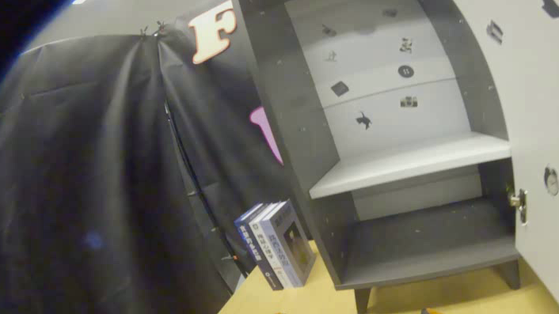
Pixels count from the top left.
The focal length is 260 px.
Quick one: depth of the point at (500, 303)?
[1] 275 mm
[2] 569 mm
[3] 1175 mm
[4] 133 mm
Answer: [1] 275 mm
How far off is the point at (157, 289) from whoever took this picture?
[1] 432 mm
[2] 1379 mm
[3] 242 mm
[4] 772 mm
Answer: [4] 772 mm
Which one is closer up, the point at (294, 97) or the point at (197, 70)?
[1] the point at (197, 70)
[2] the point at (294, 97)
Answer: [2] the point at (294, 97)
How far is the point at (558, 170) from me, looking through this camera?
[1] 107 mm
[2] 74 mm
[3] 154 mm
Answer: [3] 154 mm
